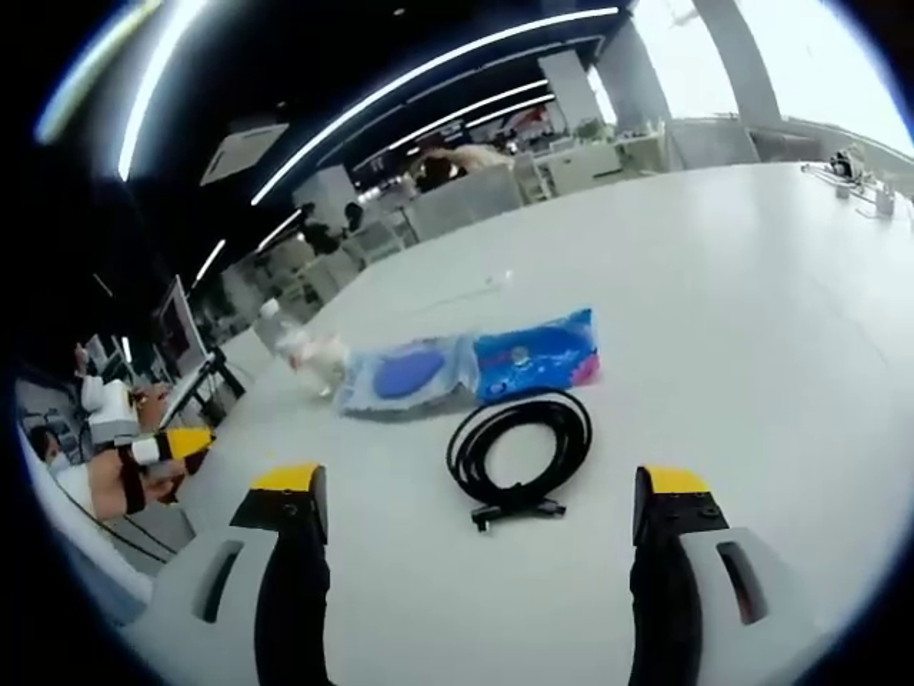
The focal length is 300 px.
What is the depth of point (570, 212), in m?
0.733
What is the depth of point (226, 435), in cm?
49.8
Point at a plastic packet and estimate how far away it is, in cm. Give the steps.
Pixel: (553, 353)
Edge pixels: (479, 374), (595, 343)
Size in pixels = √((595 − 479)² + (374 − 343)²) = 120 px
True size ≈ 11.9 cm
Distance from the camera = focal length × true size ÷ size in pixels = 300 × 11.9 ÷ 120 = 29.8 cm
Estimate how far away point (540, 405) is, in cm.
25.5
